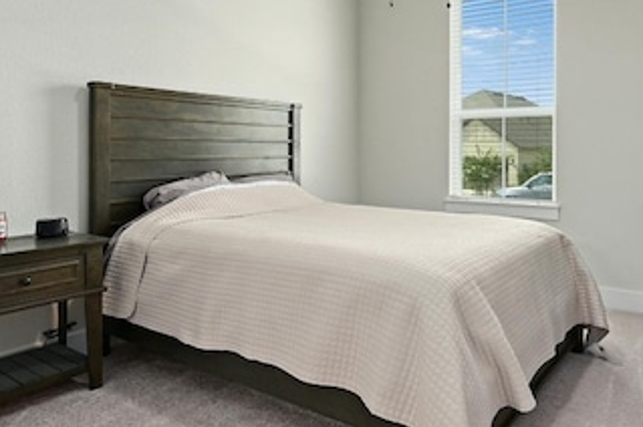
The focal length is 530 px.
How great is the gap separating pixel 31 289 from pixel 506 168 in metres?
3.26

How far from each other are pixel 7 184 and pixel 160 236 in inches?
30.4

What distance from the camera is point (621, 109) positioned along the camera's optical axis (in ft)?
11.3

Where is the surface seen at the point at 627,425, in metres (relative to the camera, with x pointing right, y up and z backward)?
(1.23, -0.84, -2.13)

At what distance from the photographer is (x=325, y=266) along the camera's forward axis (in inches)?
80.8

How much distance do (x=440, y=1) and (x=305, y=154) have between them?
1701 millimetres

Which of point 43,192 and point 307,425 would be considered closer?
point 307,425

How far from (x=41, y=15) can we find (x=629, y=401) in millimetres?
3335

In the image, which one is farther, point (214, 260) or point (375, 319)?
point (214, 260)

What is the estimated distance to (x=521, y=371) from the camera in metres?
1.85

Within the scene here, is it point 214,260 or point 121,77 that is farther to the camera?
point 121,77

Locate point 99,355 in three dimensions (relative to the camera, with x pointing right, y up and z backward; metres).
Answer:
(-1.00, -0.63, -2.64)

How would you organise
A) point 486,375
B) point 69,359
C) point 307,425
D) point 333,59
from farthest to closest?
point 333,59, point 69,359, point 307,425, point 486,375

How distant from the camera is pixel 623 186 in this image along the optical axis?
3.51 m

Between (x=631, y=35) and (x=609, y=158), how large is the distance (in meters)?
0.85

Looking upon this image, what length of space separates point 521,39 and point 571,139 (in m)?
0.89

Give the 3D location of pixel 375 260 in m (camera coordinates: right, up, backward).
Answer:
(0.21, -0.16, -1.95)

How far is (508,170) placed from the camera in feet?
13.5

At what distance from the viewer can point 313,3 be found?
4.31m

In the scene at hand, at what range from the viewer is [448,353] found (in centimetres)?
166

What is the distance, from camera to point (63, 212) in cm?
296

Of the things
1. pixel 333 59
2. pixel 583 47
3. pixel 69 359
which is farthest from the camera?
pixel 333 59

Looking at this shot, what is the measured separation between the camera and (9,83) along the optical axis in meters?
2.67
